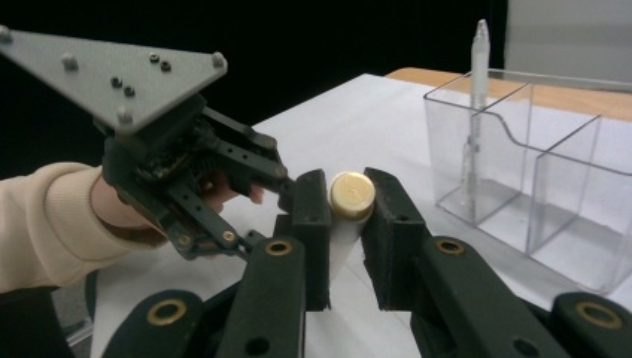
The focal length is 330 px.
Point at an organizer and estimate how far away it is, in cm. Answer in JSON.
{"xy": [532, 152], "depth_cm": 17.4}
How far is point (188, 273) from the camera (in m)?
0.297
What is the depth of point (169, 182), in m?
0.184
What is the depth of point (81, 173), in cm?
25.0
